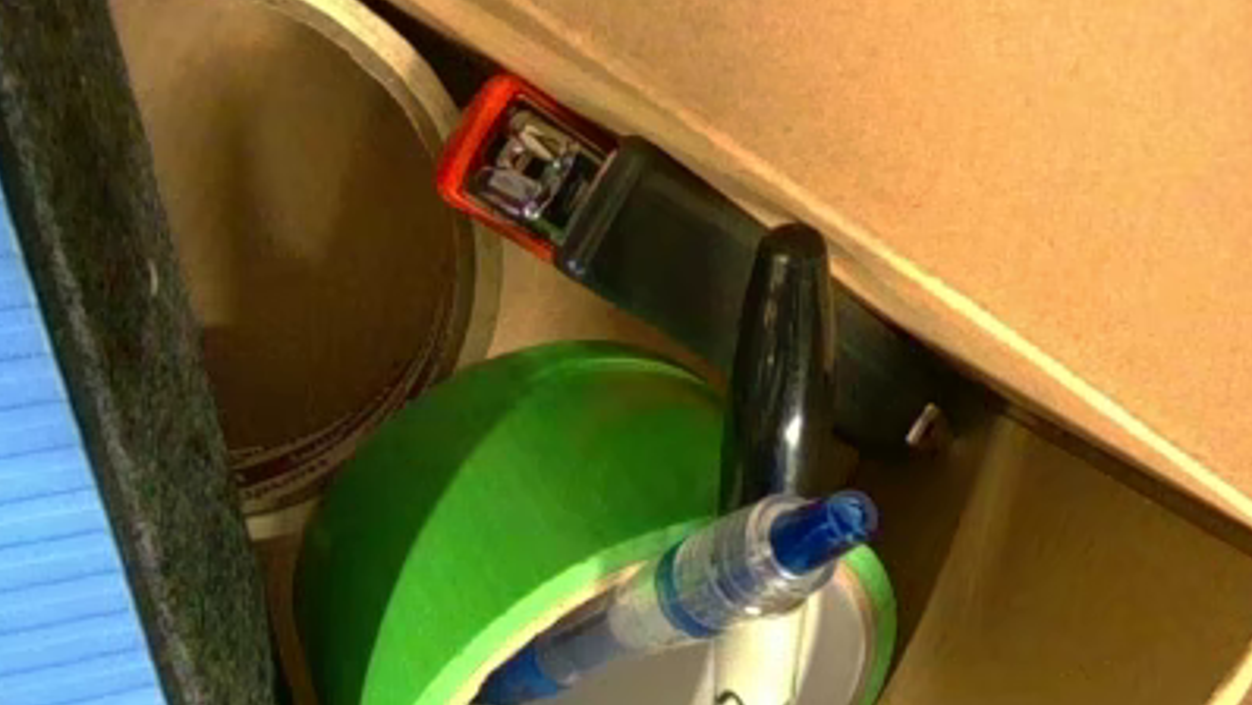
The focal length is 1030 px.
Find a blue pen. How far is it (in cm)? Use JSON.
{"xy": [740, 574], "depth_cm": 11.2}
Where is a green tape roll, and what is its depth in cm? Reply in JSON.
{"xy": [530, 483], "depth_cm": 14.0}
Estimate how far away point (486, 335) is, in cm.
16.5
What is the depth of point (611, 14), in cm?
8.5
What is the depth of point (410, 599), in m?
0.135
